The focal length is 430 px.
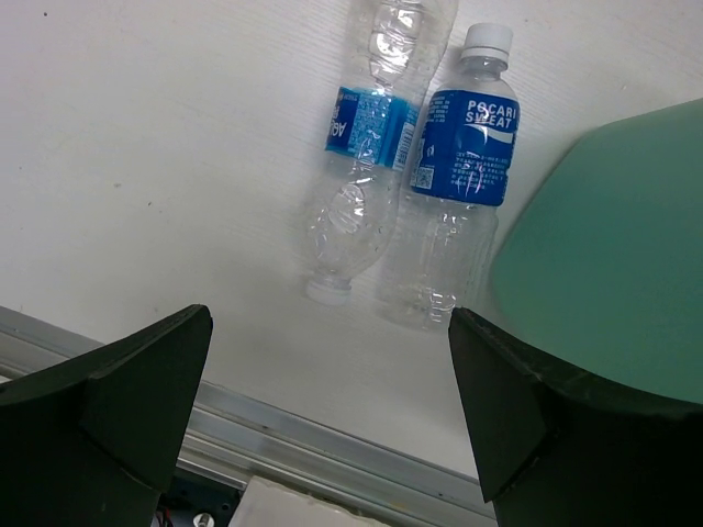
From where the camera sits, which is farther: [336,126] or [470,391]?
[336,126]

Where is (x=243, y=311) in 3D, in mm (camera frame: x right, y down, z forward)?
(-83, 36, 360)

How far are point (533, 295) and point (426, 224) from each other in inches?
4.03

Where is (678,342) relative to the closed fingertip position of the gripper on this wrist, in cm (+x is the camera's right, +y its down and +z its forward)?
(12.9, 1.1, 0.8)

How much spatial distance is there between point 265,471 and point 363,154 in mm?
303

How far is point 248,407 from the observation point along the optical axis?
0.38 metres

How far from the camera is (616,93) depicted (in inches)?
12.63

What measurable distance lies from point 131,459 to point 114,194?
0.29m

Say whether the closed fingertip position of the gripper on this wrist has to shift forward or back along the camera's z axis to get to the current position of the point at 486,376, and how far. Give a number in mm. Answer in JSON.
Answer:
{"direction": "back", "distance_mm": 39}

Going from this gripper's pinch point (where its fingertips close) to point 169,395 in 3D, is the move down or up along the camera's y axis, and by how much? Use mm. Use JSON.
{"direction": "down", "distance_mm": 18}

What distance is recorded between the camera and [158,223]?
0.34 m

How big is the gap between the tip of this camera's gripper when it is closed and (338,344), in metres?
0.22

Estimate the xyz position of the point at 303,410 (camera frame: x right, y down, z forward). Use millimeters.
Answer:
(-35, 126, 382)

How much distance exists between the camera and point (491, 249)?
0.35 metres

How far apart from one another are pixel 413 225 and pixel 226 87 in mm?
176

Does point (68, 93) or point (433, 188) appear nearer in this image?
point (433, 188)

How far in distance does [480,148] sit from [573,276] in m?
0.10

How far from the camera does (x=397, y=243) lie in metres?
0.35

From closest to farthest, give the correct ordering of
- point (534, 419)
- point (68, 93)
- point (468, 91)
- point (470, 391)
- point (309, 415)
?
point (534, 419)
point (470, 391)
point (468, 91)
point (68, 93)
point (309, 415)

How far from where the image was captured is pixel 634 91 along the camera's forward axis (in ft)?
1.05

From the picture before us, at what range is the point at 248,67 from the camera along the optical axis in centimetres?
31.6

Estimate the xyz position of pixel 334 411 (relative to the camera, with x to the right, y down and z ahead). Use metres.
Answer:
(-0.008, 0.127, 0.382)

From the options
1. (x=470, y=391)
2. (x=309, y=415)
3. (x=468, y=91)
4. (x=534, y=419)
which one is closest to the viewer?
(x=534, y=419)

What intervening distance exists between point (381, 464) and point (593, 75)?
36.7 centimetres

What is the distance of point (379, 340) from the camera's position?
367mm

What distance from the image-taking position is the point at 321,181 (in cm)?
33.5

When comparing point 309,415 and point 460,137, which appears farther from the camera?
point 309,415
